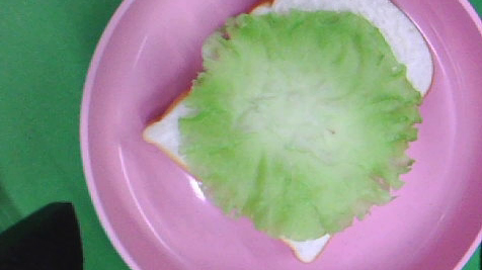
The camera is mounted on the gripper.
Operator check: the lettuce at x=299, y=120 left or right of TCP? right
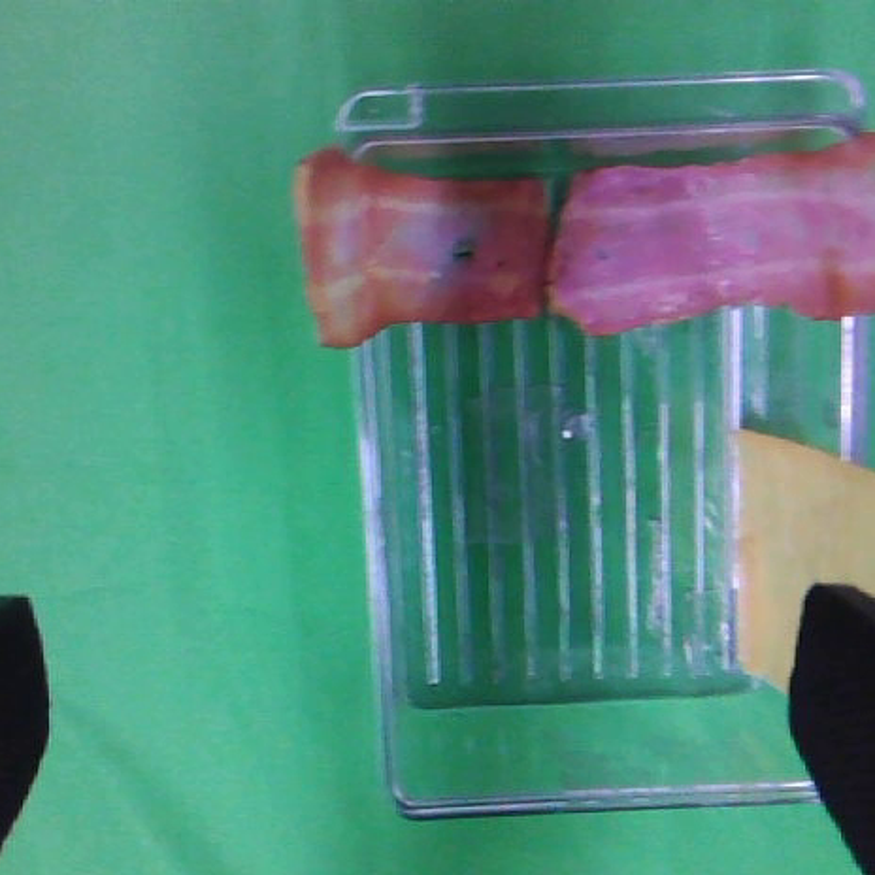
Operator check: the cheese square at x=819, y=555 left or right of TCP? right
